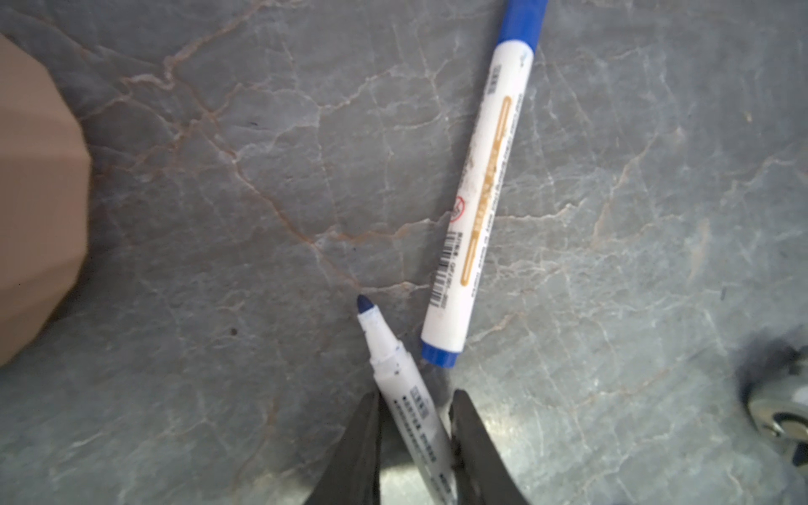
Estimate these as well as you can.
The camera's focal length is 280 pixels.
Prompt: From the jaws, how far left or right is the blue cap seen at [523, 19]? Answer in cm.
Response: right: 4.0 centimeters

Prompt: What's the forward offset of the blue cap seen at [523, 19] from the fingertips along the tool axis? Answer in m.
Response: approximately 0.056 meters

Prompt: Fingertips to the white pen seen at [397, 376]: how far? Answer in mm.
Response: approximately 15 millimeters

